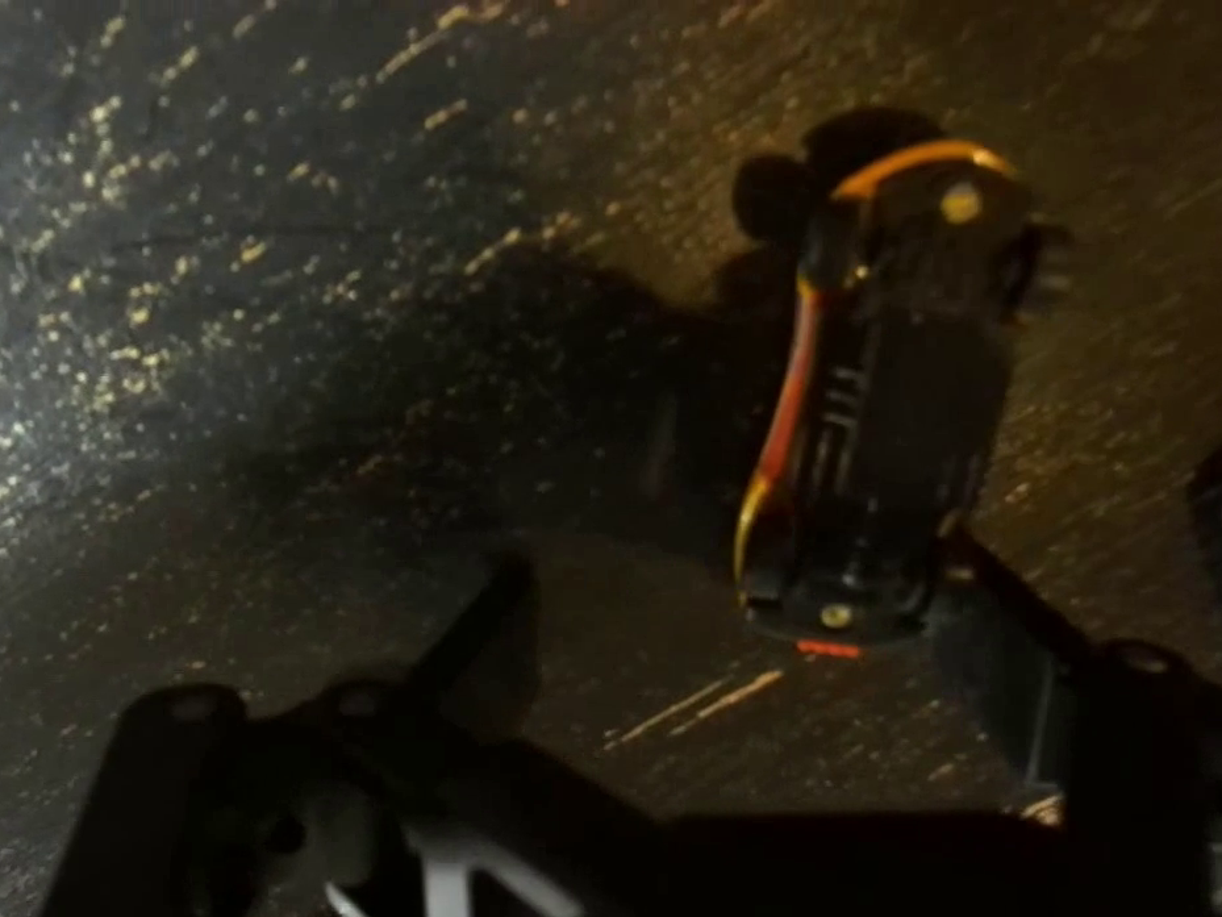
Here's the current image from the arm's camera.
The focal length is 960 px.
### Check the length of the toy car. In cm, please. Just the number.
7.2

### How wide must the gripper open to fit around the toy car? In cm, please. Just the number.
3.0

